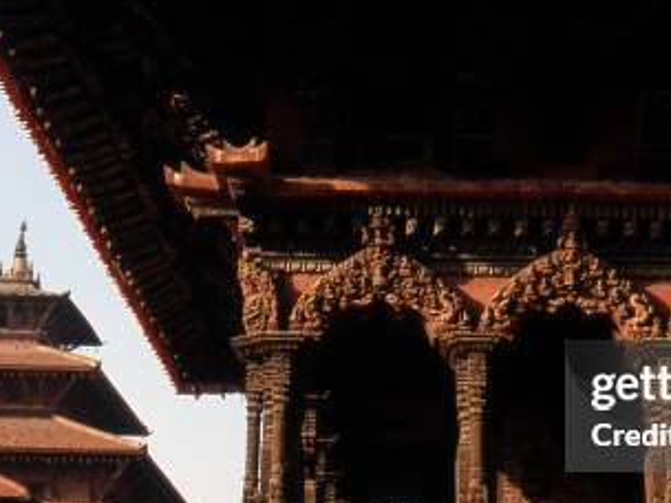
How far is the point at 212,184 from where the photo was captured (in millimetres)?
12522

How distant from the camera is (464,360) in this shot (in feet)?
38.7

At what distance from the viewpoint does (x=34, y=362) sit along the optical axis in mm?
48647

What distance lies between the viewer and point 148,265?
16984 millimetres

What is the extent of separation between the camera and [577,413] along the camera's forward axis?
13.7 metres

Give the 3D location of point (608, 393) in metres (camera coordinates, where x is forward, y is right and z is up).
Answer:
(12.92, 2.52, -1.32)

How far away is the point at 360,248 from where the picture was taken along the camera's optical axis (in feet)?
40.3

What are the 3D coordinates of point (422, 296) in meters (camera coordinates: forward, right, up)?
(12.00, 0.74, -0.39)

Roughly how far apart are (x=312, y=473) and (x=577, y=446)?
13.9 ft

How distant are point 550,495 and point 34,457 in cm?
3407

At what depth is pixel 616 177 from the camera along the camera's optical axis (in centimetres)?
1267

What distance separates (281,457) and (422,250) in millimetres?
2221

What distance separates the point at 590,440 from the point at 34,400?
3778 cm

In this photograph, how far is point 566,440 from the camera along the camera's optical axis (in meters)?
13.8

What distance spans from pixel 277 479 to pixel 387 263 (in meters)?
2.08

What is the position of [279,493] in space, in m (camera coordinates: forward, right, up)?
(11.30, -0.45, -1.93)

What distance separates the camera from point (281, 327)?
1196 cm
